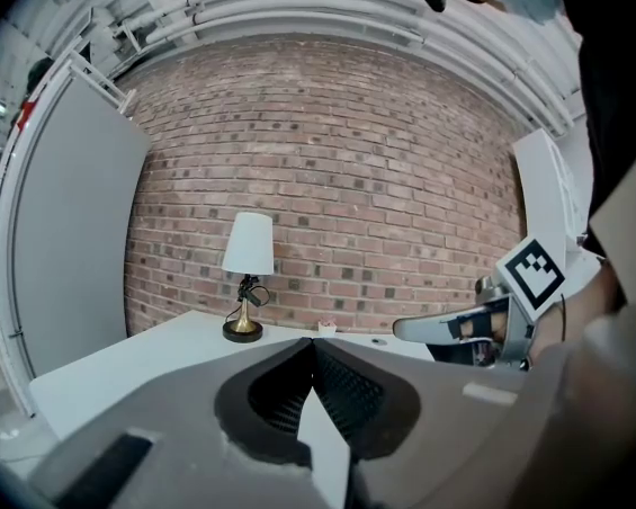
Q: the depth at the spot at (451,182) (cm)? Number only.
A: 66.3
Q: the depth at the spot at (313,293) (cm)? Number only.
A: 61.2
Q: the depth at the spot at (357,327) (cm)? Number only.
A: 61.8
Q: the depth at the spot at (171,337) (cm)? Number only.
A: 36.2
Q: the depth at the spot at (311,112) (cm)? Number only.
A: 63.2
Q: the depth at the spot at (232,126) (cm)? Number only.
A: 60.9
